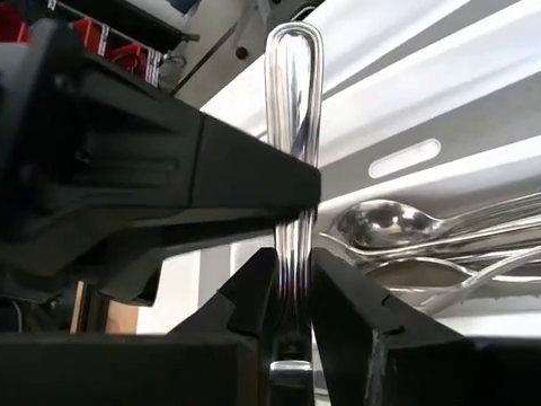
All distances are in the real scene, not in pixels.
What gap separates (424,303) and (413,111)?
0.106 metres

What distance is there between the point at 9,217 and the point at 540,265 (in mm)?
167

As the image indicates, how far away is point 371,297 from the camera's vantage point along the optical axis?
7.5cm

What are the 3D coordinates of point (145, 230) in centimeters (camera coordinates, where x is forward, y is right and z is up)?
(12.2, -4.2, -0.9)

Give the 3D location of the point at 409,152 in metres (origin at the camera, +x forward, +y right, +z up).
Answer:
(0.206, 0.077, 0.028)

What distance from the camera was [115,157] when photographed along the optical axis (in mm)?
95

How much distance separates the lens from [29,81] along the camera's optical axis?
7.8 cm

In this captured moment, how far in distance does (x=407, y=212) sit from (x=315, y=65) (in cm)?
8.9

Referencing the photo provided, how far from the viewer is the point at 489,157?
14.5 centimetres

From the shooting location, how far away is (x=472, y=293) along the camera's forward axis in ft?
0.470

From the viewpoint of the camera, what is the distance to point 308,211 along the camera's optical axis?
10.1 centimetres

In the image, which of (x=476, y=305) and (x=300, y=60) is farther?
(x=476, y=305)

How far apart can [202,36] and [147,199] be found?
265.7cm

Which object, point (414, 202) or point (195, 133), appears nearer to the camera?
point (195, 133)

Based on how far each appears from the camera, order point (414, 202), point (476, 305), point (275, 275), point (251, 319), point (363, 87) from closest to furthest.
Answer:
1. point (251, 319)
2. point (275, 275)
3. point (476, 305)
4. point (414, 202)
5. point (363, 87)

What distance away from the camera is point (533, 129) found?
6.40 inches

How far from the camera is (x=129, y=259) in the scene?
121 millimetres
